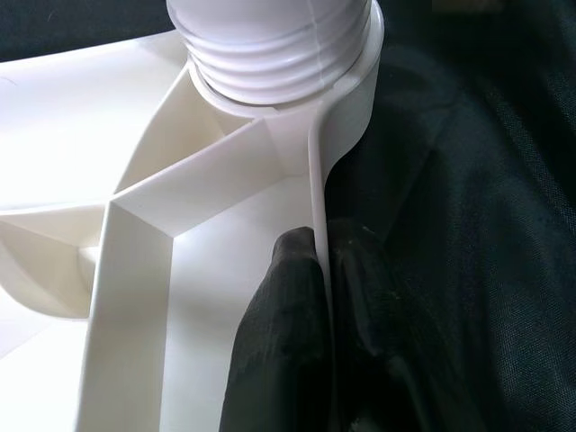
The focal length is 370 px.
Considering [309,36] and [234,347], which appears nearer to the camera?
[234,347]

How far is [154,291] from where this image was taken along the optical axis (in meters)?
0.135

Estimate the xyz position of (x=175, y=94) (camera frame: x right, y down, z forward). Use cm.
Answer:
(-4.5, -4.7, 14.3)

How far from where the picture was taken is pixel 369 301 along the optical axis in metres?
0.061

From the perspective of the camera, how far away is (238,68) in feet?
0.321

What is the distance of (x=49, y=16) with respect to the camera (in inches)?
8.97

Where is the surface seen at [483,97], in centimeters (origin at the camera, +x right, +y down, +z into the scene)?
(7.9, -4.7, 14.8)

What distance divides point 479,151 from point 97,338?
146 millimetres

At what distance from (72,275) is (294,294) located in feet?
0.432

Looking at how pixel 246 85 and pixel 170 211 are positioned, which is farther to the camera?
pixel 170 211

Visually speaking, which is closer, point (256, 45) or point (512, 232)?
point (256, 45)

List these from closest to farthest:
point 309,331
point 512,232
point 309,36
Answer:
point 309,331 < point 309,36 < point 512,232

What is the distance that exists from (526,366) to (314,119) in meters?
0.091

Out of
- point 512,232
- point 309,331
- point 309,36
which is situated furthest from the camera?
point 512,232

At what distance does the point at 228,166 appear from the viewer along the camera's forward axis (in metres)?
0.128

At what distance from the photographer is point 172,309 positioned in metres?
0.138

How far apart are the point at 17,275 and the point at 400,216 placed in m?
0.150

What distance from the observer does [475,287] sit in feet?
0.382

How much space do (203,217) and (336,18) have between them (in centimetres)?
8.8

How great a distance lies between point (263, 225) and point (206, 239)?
0.024m

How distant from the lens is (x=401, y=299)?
6.1 centimetres

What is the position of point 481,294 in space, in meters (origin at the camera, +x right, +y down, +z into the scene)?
(0.060, 0.025, 0.114)

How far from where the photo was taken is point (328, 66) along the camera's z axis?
10.0 cm
